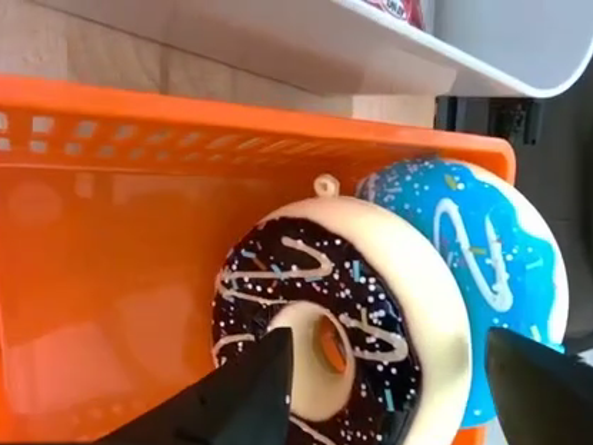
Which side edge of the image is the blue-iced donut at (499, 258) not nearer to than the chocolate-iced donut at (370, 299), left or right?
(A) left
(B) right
(A)
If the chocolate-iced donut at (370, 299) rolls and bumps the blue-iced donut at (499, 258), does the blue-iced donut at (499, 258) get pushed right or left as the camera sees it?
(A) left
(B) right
(B)
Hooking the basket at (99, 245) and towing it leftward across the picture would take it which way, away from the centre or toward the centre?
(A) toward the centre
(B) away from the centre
(B)
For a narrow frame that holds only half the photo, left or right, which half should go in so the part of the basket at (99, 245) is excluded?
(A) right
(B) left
(A)
